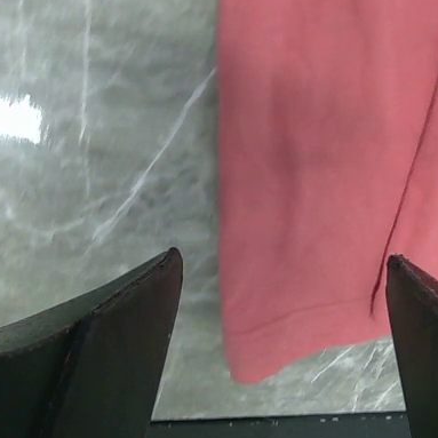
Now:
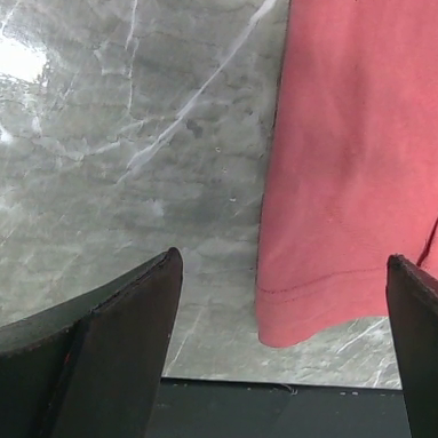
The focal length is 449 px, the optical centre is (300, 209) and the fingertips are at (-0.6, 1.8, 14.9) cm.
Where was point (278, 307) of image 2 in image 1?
[246, 346]
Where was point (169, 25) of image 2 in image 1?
[115, 120]
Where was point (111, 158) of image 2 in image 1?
[77, 233]
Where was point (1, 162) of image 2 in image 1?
out of view
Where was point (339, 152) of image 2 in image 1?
[280, 206]
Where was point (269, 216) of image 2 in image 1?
[225, 265]
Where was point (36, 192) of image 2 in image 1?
[15, 269]
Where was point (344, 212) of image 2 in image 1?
[294, 256]
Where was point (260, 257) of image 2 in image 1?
[222, 303]
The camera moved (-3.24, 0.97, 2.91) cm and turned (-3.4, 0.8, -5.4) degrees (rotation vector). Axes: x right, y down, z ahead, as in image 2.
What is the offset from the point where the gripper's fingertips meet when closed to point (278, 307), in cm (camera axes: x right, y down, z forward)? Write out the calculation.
Same point in image 1: (246, 346)
Lens distortion: small
With the camera's turn undone = (246, 346) rotated by (3.4, -0.8, 5.4) degrees = (229, 312)
Disparity in x = 229 − 278 = -49 px
Pixels from centre = 229 − 300 = -71 px
Depth = (focal length × move right − pixels from centre × move ahead) ÷ disparity = (449 × (-3.24) − (-71) × 2.91) ÷ (-49) = (-1454.76 − (-206.61)) ÷ (-49) = -1248.15 ÷ (-49) = 25.5 cm
Right of the camera = (x − centre x) × depth ÷ focal length = (278 − 300) × 25.5 ÷ 449 = -1.2 cm
Down from the camera = (y − centre y) × depth ÷ focal length = (307 − 209) × 25.5 ÷ 449 = 5.6 cm
Offset = (right, down, depth) − fingertips = (-1.2, 5.6, 25.5) − (-0.6, 1.8, 14.9) = (-0.6, 3.8, 10.6) cm
Would closing now pinch that exact spot? no
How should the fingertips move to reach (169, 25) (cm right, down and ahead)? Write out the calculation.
Same point in image 1: (115, 120)
Lens distortion: small
With the camera's turn undone = (115, 120) rotated by (3.4, -0.8, 5.4) degrees = (115, 74)
Disparity in x = 115 − 169 = -54 px
Pixels from centre = 115 − 300 = -185 px
Depth = (focal length × move right − pixels from centre × move ahead) ÷ disparity = (449 × (-3.24) − (-185) × 2.91) ÷ (-54) = (-1454.76 − (-538.35)) ÷ (-54) = -916.41 ÷ (-54) = 17.0 cm
Right of the camera = (x − centre x) × depth ÷ focal length = (169 − 300) × 17.0 ÷ 449 = -5.0 cm
Down from the camera = (y − centre y) × depth ÷ focal length = (25 − 209) × 17.0 ÷ 449 = -7.0 cm
Offset = (right, down, depth) − fingertips = (-5.0, -7.0, 17.0) − (-0.6, 1.8, 14.9) = (-4.4, -8.8, 2.1) cm
Would closing now pinch that exact spot? no
